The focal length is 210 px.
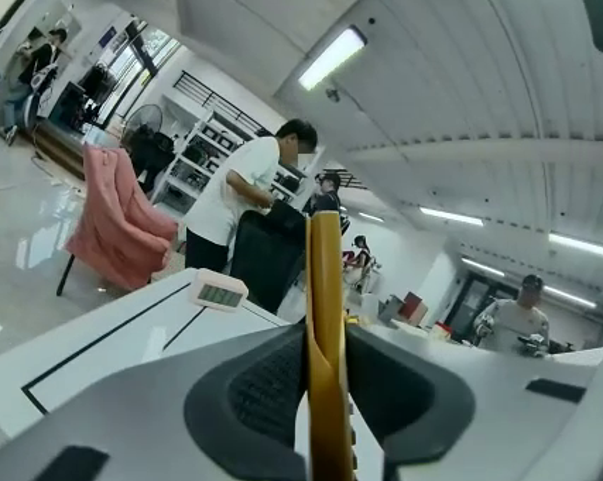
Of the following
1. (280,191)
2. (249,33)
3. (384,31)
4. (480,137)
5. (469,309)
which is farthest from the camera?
(469,309)

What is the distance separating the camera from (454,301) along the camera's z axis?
462.7 centimetres

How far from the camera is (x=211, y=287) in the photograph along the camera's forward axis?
49.4cm

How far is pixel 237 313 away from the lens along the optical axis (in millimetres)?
557

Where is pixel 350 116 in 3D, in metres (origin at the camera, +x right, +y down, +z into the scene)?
(0.738, -1.927, 2.918)

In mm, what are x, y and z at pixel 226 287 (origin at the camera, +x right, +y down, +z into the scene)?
(-186, 116, 517)

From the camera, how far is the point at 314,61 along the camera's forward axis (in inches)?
68.41

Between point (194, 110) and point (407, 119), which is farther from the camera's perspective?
point (194, 110)

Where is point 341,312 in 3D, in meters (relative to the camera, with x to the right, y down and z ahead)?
(0.018, 0.034, 0.097)

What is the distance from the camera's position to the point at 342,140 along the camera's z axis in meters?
3.83

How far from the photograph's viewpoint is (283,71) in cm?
254.5

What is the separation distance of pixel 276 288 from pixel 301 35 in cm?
258.0

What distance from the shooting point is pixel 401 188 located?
4.12 meters

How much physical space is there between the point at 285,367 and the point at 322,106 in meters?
3.73

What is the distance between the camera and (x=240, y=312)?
1.876 feet

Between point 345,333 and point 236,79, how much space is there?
13.896ft

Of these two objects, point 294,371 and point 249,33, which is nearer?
point 294,371

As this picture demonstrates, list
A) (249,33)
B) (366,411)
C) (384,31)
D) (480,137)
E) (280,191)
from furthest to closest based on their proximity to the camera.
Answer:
(280,191) → (249,33) → (480,137) → (384,31) → (366,411)

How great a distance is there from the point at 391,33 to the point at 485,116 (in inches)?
48.24

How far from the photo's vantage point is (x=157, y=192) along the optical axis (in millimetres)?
2667

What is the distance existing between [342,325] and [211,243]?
116.9 cm

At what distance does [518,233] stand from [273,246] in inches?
166.17

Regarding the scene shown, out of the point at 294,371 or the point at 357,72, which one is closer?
the point at 294,371
